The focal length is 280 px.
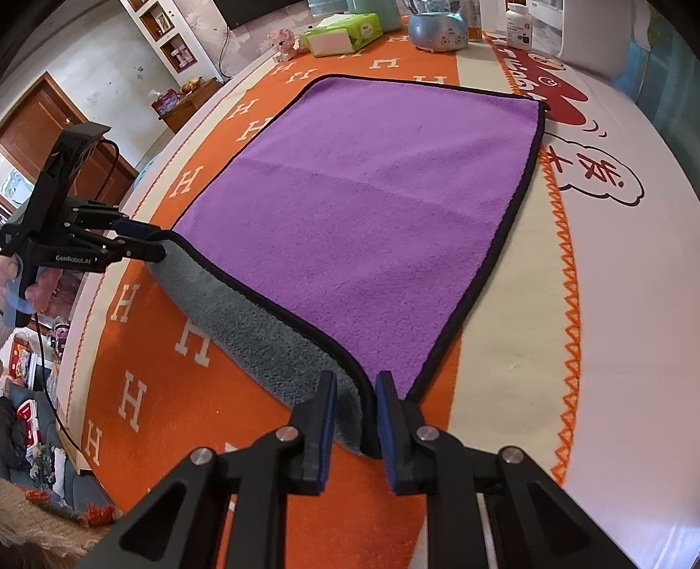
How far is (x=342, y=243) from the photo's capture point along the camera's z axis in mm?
188

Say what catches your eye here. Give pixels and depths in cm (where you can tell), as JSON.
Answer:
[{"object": "white bottle", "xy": [520, 26]}, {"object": "towel", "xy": [377, 196], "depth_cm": 20.0}, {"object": "blue round jar", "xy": [439, 29]}, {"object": "green tissue box", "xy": [344, 32]}]

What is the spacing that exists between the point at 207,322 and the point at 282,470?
147mm

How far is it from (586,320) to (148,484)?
34.9cm

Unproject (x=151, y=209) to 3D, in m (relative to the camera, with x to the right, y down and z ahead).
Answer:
(-0.282, -0.113, 0.321)

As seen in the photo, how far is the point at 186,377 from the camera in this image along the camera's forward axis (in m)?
0.181

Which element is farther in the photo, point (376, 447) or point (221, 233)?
point (221, 233)

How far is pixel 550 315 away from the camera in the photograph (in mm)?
134

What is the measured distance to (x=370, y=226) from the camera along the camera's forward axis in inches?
7.43

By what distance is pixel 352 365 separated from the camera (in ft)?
0.417

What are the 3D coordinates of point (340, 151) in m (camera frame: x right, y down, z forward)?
(-0.009, -0.121, 0.236)

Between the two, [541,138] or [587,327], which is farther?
[541,138]

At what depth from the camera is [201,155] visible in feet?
1.118

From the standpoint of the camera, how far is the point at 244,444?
0.484 feet

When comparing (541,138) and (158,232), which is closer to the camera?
(541,138)

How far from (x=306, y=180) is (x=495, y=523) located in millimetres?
249

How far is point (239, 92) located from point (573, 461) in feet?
2.288

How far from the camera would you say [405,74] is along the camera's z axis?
30.2cm
